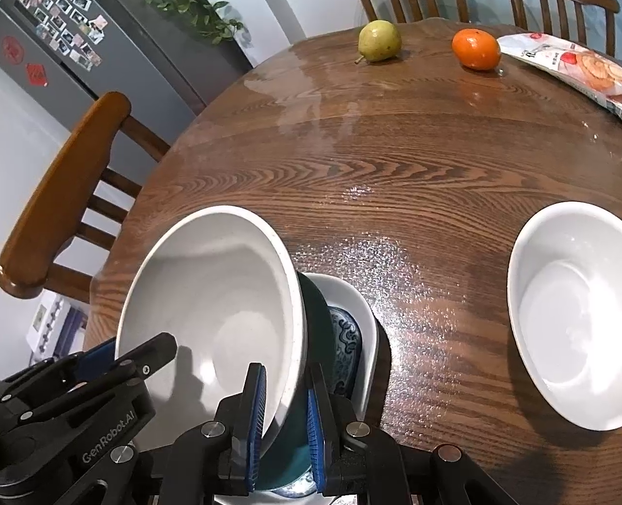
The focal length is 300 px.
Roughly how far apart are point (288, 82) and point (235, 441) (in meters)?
0.45

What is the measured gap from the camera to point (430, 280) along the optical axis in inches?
7.12

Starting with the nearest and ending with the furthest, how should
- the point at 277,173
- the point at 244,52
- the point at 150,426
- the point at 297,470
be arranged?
the point at 297,470 → the point at 150,426 → the point at 277,173 → the point at 244,52

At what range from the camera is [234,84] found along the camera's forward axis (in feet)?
1.57

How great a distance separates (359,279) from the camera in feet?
0.65

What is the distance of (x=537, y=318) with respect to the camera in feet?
0.45

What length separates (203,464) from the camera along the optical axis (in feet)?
0.18

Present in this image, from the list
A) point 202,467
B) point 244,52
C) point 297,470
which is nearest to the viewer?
point 202,467

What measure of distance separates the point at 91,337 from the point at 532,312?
0.42 meters

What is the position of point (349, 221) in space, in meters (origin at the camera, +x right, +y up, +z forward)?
(0.029, 0.024, 0.227)

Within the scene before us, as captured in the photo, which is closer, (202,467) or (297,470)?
(202,467)

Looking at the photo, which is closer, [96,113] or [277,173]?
[277,173]

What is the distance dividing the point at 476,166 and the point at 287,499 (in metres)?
0.27

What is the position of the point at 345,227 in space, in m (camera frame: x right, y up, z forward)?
(0.026, 0.019, 0.225)

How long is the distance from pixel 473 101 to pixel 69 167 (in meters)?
0.58

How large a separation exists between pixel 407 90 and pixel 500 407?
0.32 meters

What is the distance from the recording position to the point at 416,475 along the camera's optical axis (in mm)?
58

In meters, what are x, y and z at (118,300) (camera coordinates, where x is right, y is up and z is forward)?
(-0.215, -0.048, 0.285)

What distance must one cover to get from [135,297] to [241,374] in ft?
0.28

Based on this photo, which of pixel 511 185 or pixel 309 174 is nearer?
pixel 511 185

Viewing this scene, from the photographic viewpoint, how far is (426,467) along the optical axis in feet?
0.20

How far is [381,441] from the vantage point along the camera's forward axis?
67 mm

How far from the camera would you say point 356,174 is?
249 mm
